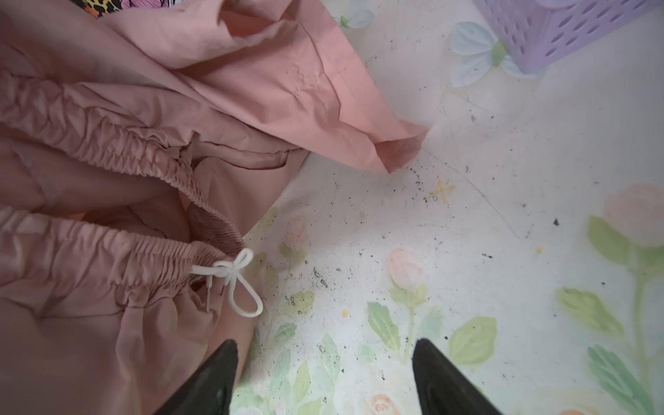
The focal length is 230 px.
Which lies at the greater depth: the point at (x=288, y=365) or the waistband located at (x=107, y=144)?
A. the waistband located at (x=107, y=144)
B. the point at (x=288, y=365)
B.
dist the waistband located at (x=107, y=144) to the point at (x=594, y=349)?
A. 37.8 cm
B. 63.7 cm
A.
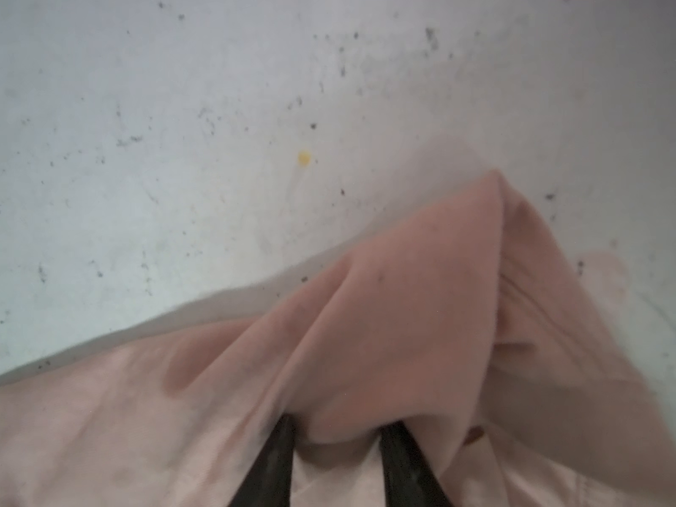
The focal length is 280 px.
Which lies at the greater depth: the point at (x=82, y=388) or the point at (x=444, y=451)?
A. the point at (x=444, y=451)
B. the point at (x=82, y=388)
B.
dist the point at (x=469, y=455) to the point at (x=170, y=445)?
A. 10.2 cm
B. 21.2 cm
C. 43.9 cm
D. 4.9 cm
A.
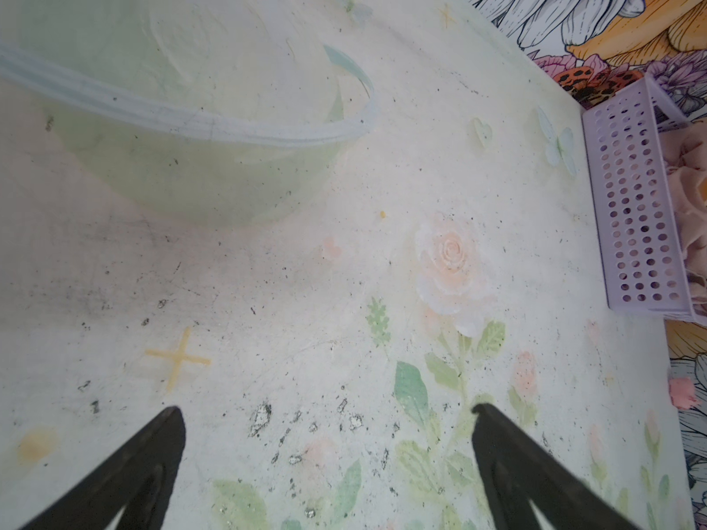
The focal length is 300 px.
Which lies at the greater depth: the basket located at (x=633, y=206) or the pale green translucent bowl located at (x=192, y=175)?
A. the pale green translucent bowl
B. the basket
B.
dist the basket located at (x=633, y=206) to the pale green translucent bowl located at (x=192, y=175)?
A. 57.1 cm
B. 201.8 cm
C. 107.4 cm
D. 30.4 cm
A.
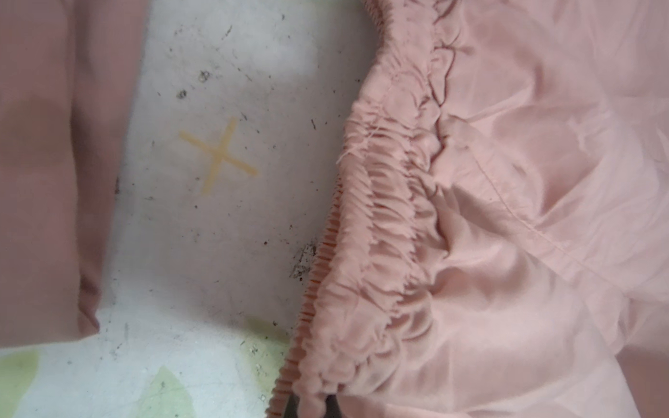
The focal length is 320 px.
Which lies at the greater depth: the pink cloth located at (x=536, y=202) or the point at (x=314, y=195)?
A. the pink cloth located at (x=536, y=202)
B. the point at (x=314, y=195)
A.
dist the pink cloth located at (x=536, y=202) to the point at (x=181, y=113)?
A. 18.2 cm
B. 28.9 cm
A.
